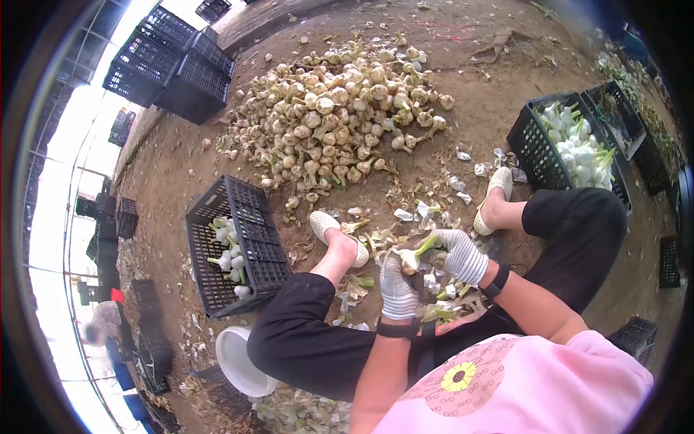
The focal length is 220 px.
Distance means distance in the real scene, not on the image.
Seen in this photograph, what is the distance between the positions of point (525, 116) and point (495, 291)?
1.694ft

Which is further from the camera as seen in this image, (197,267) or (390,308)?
(197,267)

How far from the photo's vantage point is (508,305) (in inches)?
11.03

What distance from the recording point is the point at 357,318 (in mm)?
686

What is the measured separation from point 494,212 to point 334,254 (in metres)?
0.456

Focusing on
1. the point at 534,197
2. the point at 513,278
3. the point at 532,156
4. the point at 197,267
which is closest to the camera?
the point at 513,278

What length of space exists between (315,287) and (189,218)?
2.098ft

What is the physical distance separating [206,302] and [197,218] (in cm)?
34.0

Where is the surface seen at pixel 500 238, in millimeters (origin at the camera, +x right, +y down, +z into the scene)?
(463, 52, 603)

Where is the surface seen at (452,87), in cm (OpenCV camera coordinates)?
(38.4, -54.1, 70.8)

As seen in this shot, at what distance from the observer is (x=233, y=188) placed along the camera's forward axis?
658mm

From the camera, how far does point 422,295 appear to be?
2.079ft

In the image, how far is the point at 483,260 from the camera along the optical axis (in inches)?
12.11

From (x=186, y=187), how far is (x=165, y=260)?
54.8cm

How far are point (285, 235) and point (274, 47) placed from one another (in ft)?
4.099

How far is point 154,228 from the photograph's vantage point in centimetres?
119.2

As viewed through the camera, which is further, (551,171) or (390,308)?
(551,171)

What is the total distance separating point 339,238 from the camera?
64.4 cm

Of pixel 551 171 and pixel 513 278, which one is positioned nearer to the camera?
pixel 513 278

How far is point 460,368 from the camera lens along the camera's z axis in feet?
0.806

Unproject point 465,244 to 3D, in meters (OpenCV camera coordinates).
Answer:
(0.171, 0.035, 0.318)

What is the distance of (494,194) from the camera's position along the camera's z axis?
1.841ft

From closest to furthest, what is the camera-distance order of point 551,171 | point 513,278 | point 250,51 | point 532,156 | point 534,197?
point 513,278 → point 534,197 → point 551,171 → point 532,156 → point 250,51
